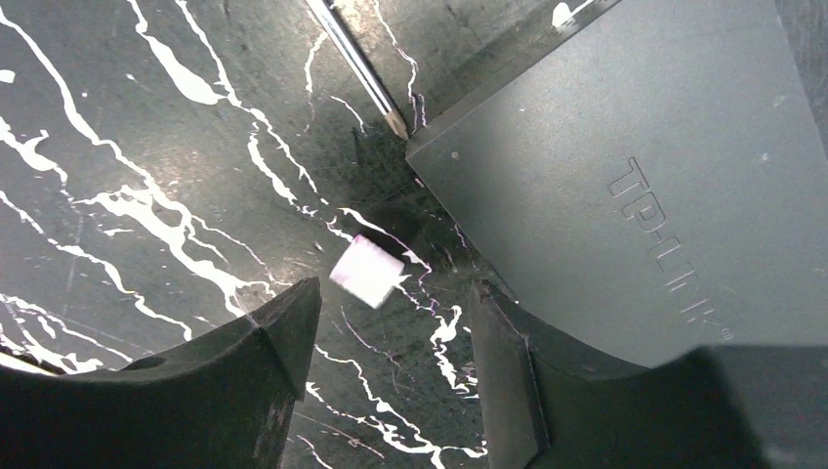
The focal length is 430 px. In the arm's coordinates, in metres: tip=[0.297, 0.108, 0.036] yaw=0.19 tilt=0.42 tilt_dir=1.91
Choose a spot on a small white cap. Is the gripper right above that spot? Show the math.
Small white cap: pixel (366, 273)
Where the gripper would land: (396, 265)
Error right in the picture ~ -0.012 m
Error up in the picture ~ -0.003 m
Picture right, in the arm's axes = (cos(yaw), sin(yaw)) = (cos(0.19), sin(0.19)) = (0.982, 0.189)
Picture up, in the arm's axes = (-sin(yaw), cos(yaw)) = (-0.189, 0.982)
Move = error right * picture right + error up * picture up = -0.012 * (0.982, 0.189) + (-0.003) * (-0.189, 0.982) = (-0.011, -0.005) m
Goal = tip + move = (0.297, 0.108) + (-0.011, -0.005) = (0.286, 0.103) m
Distance to move = sqrt((-0.011)**2 + (-0.005)**2) = 0.012 m
Lined up (within 0.02 m)? 0.012 < 0.02, so yes
